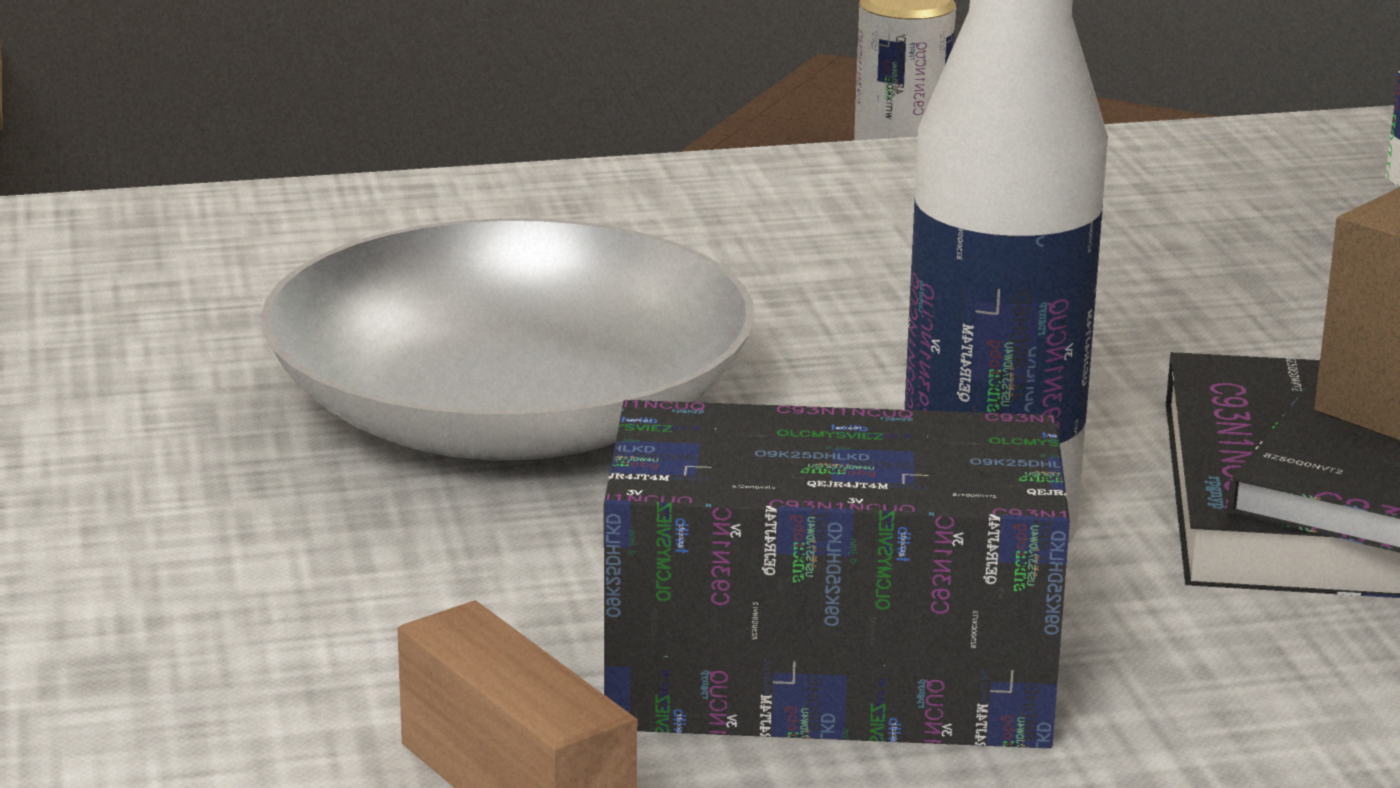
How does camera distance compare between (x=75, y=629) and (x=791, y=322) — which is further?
(x=791, y=322)

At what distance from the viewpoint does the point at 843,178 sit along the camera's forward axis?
125.8 centimetres

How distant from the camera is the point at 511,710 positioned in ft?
2.534

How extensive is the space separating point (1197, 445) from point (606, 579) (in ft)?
0.819

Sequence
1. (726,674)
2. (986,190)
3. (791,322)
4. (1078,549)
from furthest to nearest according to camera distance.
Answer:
(791,322) → (1078,549) → (986,190) → (726,674)

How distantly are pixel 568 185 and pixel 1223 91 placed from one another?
255.0 cm

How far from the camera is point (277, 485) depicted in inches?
38.65

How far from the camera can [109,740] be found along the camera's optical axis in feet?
2.731

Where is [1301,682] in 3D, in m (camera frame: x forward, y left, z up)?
(0.871, -0.183, -0.088)

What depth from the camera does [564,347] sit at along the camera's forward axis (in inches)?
42.43

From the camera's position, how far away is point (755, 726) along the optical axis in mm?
837

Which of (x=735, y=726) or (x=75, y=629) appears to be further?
(x=75, y=629)

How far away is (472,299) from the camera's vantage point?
1090 mm

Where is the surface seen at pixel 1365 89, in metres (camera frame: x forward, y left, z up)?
(3.686, -0.857, 0.392)

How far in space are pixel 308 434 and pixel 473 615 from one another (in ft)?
0.718

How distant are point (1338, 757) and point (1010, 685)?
9.9cm

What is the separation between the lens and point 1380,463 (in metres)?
0.931

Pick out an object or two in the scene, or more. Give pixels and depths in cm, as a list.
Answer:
- bowl (505,333): 108.4 cm
- box (835,573): 81.4 cm
